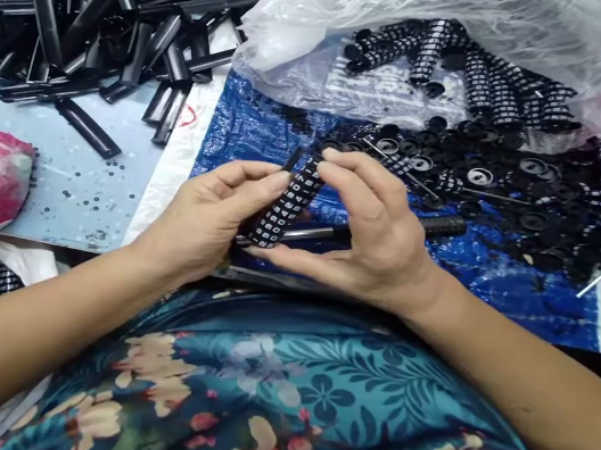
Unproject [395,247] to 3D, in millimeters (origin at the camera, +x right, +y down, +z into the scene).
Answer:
(56, 15, 243)

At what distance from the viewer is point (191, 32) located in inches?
13.07

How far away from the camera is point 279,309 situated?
360mm

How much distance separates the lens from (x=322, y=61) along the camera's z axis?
36.4 cm

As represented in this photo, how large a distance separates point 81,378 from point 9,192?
0.20 m

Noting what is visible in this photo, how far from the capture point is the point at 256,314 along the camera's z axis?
0.35 m

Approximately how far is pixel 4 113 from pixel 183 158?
8.32 inches

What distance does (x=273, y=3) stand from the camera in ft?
0.52

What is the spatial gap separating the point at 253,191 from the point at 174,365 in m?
0.16

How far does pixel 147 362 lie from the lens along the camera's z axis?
0.27 metres

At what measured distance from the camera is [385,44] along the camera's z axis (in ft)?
1.18

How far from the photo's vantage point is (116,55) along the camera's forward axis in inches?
11.49

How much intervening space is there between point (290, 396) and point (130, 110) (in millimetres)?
351

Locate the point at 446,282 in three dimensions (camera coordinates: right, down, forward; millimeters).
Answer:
(102, 50, 303)

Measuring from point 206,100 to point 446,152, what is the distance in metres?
0.27

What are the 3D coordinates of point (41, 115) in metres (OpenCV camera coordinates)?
(-0.279, -0.150, 0.322)

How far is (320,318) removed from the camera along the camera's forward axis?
0.35 meters
